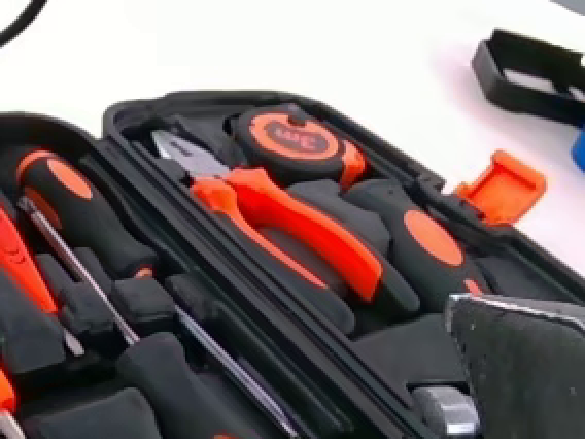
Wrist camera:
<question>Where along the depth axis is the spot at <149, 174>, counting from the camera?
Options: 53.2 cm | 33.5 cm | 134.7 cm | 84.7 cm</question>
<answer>33.5 cm</answer>
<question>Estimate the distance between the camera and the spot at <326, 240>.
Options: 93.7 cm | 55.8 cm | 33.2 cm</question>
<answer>33.2 cm</answer>
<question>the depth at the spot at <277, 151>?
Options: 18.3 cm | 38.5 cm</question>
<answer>38.5 cm</answer>
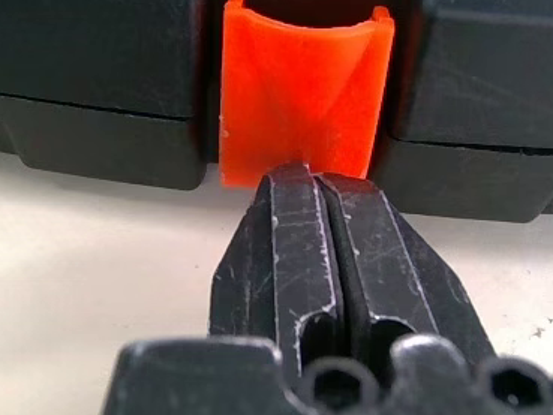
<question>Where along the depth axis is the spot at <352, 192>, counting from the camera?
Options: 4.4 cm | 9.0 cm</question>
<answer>9.0 cm</answer>
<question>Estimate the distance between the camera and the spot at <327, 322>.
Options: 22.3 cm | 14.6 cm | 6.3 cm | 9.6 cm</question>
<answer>6.3 cm</answer>
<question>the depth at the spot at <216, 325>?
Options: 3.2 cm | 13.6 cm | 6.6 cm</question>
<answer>6.6 cm</answer>
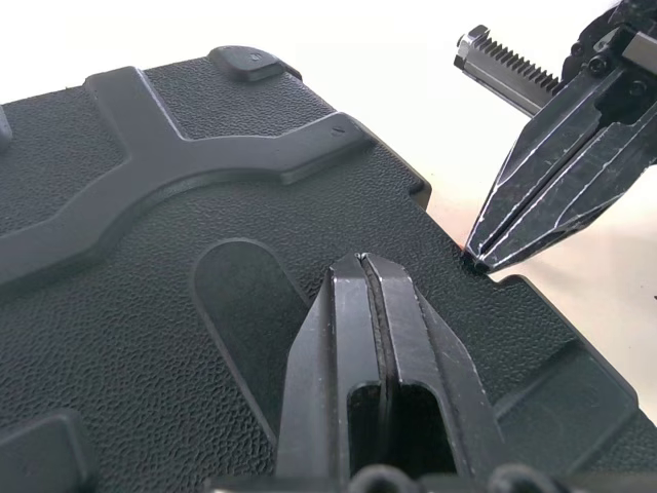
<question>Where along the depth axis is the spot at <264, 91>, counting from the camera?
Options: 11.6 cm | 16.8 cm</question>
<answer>16.8 cm</answer>
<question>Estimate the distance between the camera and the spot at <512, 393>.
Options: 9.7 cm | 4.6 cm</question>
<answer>9.7 cm</answer>
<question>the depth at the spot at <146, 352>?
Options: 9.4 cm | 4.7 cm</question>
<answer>9.4 cm</answer>
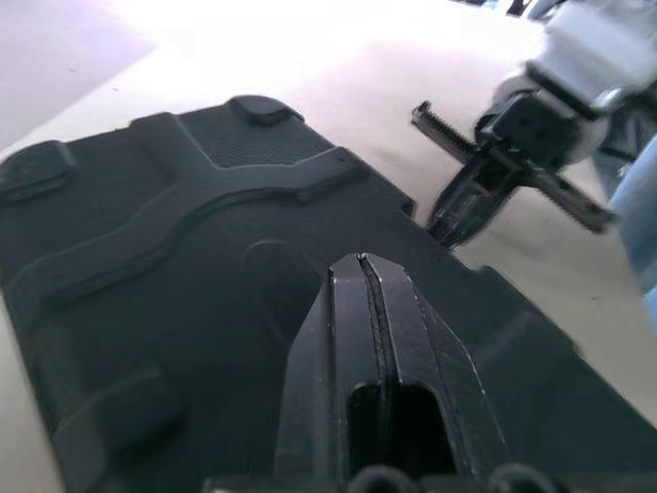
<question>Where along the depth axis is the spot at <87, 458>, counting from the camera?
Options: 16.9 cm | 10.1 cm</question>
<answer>10.1 cm</answer>
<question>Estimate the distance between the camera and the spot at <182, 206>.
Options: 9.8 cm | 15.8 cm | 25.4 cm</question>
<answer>15.8 cm</answer>
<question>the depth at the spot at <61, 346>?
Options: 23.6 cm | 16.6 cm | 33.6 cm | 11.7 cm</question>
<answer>11.7 cm</answer>
